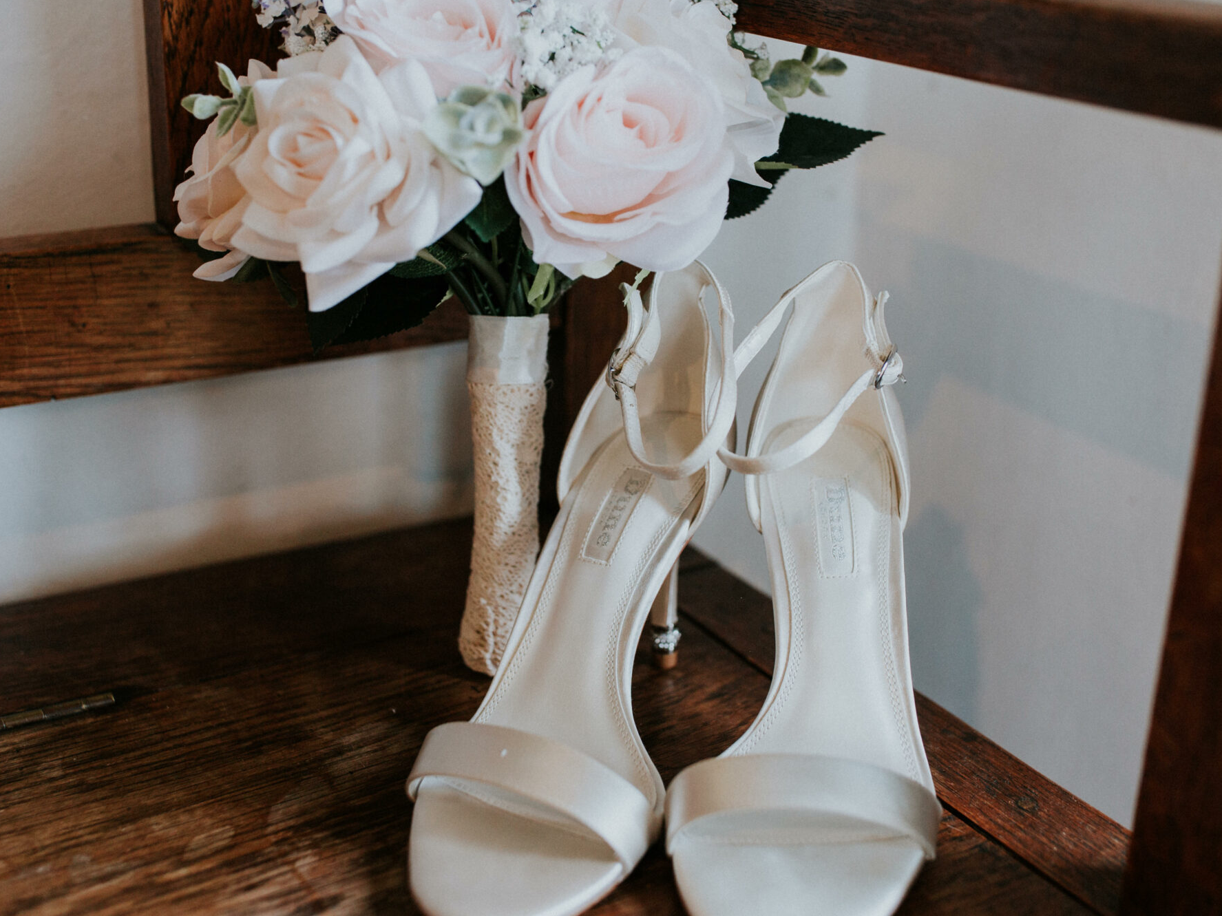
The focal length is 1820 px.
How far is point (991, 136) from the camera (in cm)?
80.6
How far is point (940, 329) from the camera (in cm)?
85.6
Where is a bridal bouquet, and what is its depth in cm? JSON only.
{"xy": [487, 161], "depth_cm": 53.6}
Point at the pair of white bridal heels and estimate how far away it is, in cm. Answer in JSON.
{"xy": [588, 613], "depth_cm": 63.2}
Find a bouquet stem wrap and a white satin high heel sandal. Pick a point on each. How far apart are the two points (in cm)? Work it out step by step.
Bouquet stem wrap: pixel (503, 477), depth ≈ 64.7 cm
White satin high heel sandal: pixel (836, 659), depth ≈ 61.3 cm
Offset across the image ≈ 12.9 cm
Depth offset = 64.7 − 61.3 = 3.4 cm
Distance = √(offset across the image² + depth offset²) = √(12.9² + 3.4²) = 13.3 cm
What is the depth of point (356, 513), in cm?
80.1
